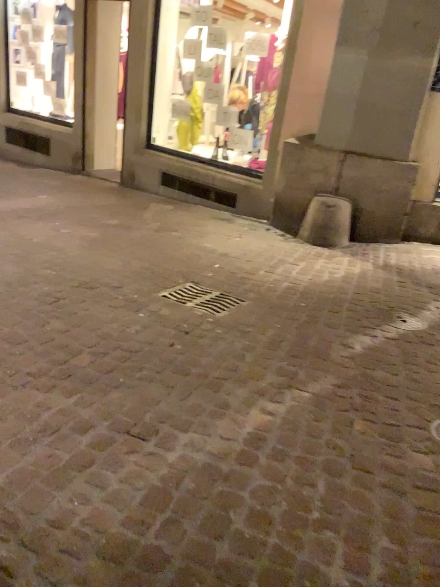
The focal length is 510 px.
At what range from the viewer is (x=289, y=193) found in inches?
195

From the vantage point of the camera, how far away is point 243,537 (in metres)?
1.53

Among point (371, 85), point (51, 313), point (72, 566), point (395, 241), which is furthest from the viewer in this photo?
point (395, 241)

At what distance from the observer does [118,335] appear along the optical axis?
107 inches

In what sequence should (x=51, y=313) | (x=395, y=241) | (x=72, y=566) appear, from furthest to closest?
(x=395, y=241) → (x=51, y=313) → (x=72, y=566)

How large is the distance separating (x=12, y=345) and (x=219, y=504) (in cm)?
139

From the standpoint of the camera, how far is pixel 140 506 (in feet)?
5.29

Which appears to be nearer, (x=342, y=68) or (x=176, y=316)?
(x=176, y=316)

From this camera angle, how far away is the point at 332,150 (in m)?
4.62

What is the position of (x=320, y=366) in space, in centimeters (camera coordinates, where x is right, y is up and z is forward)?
(51, -37, 259)

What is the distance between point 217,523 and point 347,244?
3.40 metres

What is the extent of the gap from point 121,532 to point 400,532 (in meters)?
0.86

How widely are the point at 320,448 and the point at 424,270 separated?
2549mm

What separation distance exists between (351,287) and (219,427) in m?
1.94

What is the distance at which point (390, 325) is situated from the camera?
10.2 feet

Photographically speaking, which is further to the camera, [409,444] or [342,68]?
[342,68]

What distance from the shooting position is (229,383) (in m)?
2.36

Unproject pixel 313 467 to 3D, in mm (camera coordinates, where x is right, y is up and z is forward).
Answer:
(340, -633, 1865)

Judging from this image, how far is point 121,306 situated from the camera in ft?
10.0

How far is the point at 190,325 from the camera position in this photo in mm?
2898

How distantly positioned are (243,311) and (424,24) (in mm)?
2835

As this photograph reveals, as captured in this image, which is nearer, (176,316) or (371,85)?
(176,316)

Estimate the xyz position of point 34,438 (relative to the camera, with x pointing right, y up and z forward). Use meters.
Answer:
(-0.68, -0.53, 1.88)
